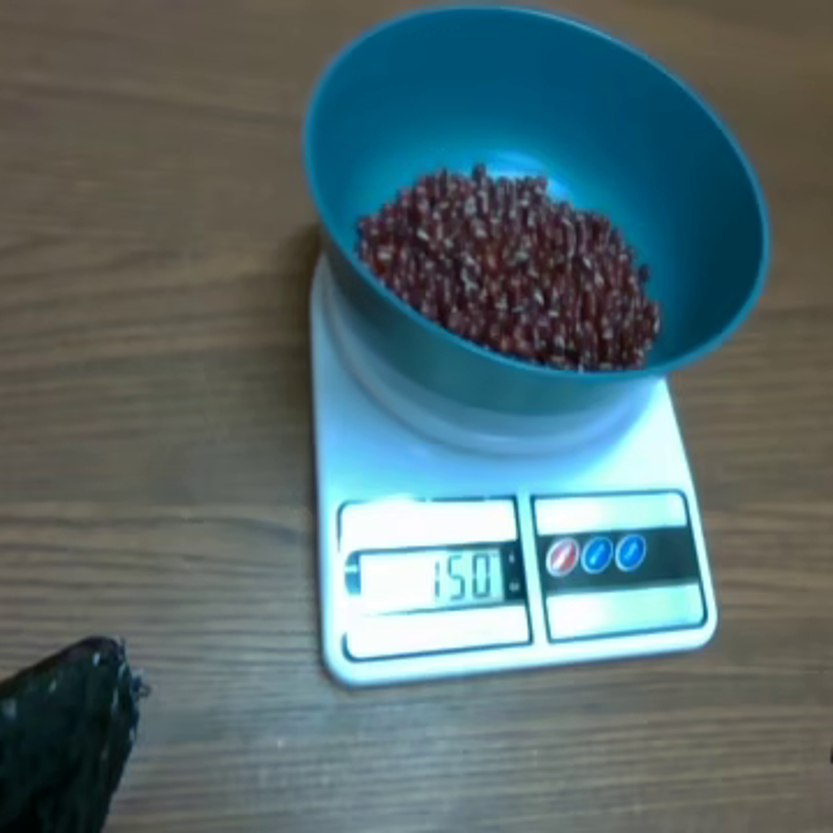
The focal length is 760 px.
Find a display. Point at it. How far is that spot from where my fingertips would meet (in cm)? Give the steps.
Where the fingertips would meet: pixel (495, 684), depth ≈ 9.5 cm
Display: pixel (431, 579), depth ≈ 27.2 cm
Forward = object depth − fingertip depth = 27.2 − 9.5 = 17.7 cm
Right of the fingertips ≈ -2.5 cm
Down from the fingertips ≈ 2.4 cm
Total distance = √(forward² + right² + down²) = √(17.7² + (-2.5)² + 2.4²) = 18.0 cm
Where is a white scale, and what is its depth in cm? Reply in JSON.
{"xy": [512, 542], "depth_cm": 28.4}
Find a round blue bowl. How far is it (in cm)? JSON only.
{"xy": [503, 89], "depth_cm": 31.6}
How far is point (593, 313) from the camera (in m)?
0.295
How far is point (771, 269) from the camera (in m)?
0.424
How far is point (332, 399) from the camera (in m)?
0.288
